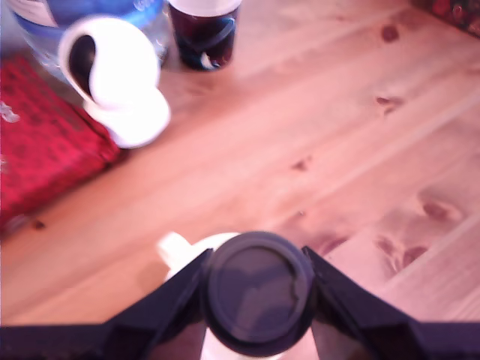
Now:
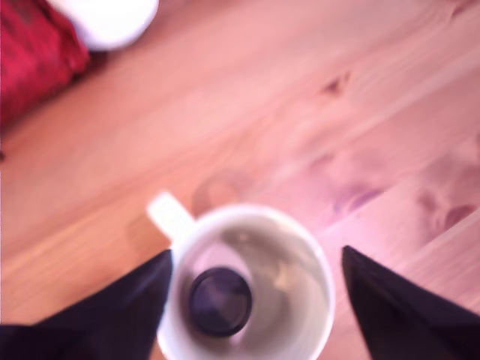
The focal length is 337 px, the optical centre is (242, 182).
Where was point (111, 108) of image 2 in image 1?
[131, 187]
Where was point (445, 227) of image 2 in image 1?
[403, 265]
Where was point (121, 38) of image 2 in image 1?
[142, 140]
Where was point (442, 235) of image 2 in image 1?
[403, 271]
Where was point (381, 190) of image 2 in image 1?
[346, 237]
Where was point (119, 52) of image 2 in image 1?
[140, 149]
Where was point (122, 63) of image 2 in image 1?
[141, 156]
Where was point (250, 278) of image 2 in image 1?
hidden
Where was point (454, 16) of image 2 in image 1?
[386, 114]
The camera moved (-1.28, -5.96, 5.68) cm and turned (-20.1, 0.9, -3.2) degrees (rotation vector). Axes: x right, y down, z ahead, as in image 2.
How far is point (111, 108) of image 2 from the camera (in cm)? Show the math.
Match in image 1: (131, 187)
Lens distortion: small
Without the rotation = (131, 187) rotated by (20.1, -0.9, 3.2) degrees = (121, 57)
Shift in y = 57 − 108 = -51 px
Pixels from centre = 57 − 182 = -125 px
Depth = (focal length × move down − pixels from centre × move ahead) ÷ shift = (337 × (-5.96) − (-125) × 5.68) ÷ (-51) = (-2008.52 − (-710)) ÷ (-51) = -1298.52 ÷ (-51) = 25.5 cm
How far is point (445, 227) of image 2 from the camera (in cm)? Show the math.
Match in image 1: (403, 265)
Lens distortion: small
Without the rotation = (403, 265) rotated by (20.1, -0.9, 3.2) degrees = (391, 153)
Shift in y = 153 − 227 = -74 px
Pixels from centre = 153 − 182 = -29 px
Depth = (focal length × move down − pixels from centre × move ahead) ÷ shift = (337 × (-5.96) − (-29) × 5.68) ÷ (-74) = (-2008.52 − (-164.72)) ÷ (-74) = -1843.8 ÷ (-74) = 24.9 cm
